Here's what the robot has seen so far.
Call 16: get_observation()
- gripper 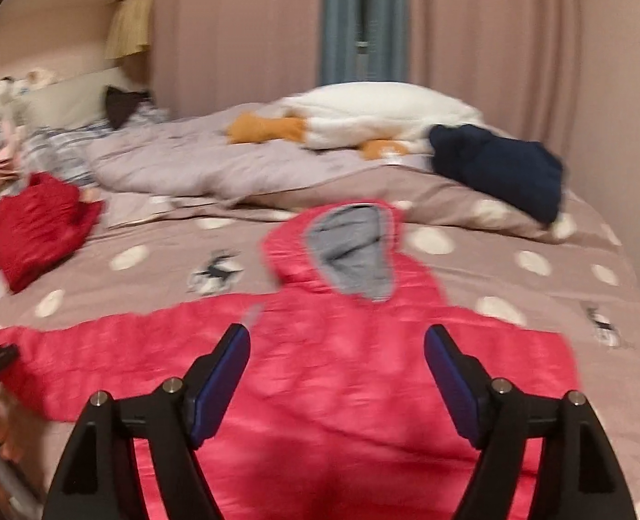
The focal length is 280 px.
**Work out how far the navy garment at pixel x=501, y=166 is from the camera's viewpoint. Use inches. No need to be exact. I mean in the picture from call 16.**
17 inches.

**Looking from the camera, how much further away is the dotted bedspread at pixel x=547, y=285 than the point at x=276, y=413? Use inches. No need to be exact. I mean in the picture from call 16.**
6 inches.

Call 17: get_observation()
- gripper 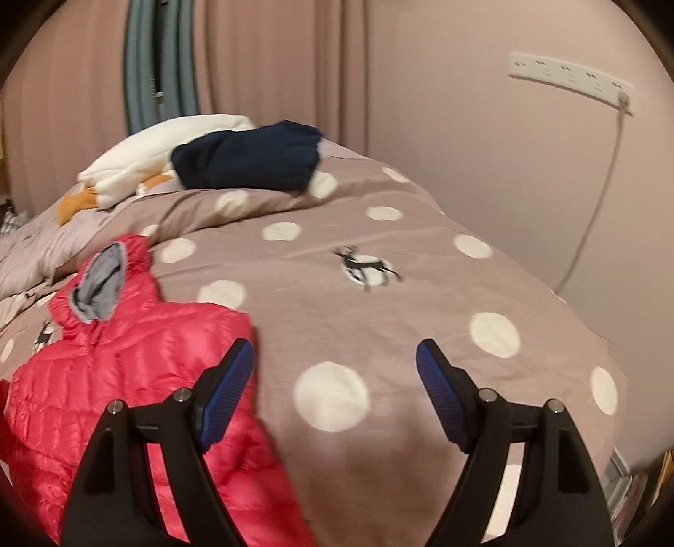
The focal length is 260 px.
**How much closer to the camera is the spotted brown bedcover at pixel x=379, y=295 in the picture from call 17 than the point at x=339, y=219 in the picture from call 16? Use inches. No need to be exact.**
4 inches.

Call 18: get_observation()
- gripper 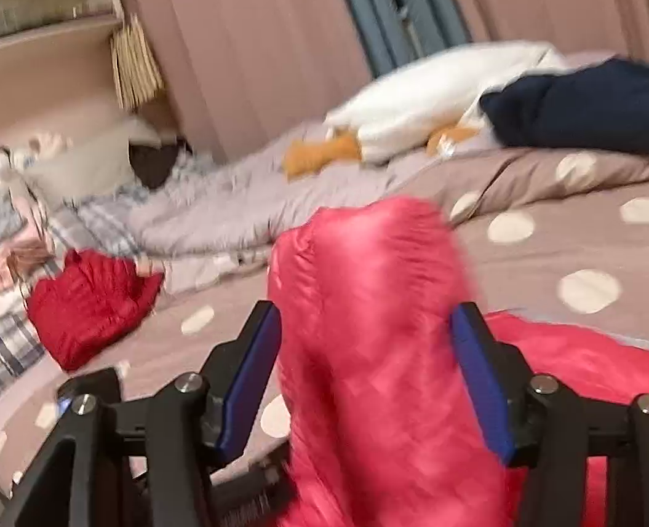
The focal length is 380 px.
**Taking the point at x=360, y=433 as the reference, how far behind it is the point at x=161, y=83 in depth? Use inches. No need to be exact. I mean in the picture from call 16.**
38 inches.

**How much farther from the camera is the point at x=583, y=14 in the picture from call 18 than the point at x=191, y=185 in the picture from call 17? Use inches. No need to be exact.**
14 inches.

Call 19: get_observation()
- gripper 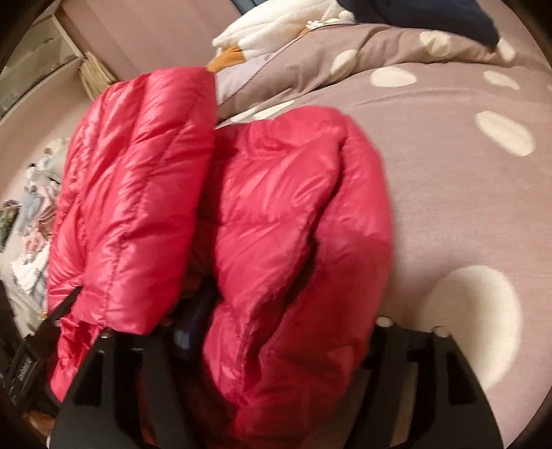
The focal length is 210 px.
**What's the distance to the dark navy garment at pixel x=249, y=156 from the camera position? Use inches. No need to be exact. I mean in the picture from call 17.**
18 inches.

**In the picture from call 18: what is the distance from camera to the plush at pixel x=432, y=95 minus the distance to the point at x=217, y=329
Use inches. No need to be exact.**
4 inches.

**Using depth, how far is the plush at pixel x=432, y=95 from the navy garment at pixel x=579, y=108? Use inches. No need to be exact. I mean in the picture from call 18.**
12 inches.

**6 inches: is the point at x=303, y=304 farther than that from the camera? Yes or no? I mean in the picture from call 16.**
Yes.

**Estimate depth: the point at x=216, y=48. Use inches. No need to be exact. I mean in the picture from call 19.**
33 inches.

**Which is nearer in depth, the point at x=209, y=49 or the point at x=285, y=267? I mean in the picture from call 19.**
The point at x=285, y=267.

